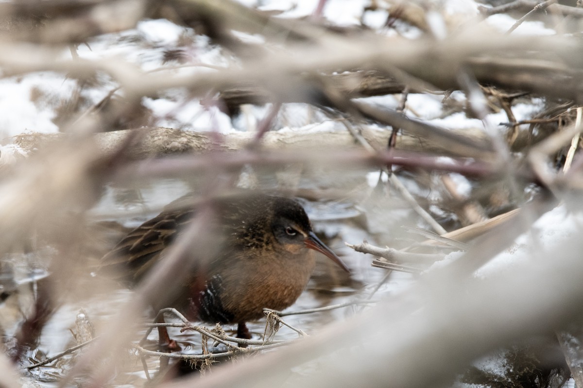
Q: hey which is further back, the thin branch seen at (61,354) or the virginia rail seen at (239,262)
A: virginia rail
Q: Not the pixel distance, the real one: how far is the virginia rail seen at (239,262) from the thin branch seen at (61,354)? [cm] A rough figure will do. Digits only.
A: 17
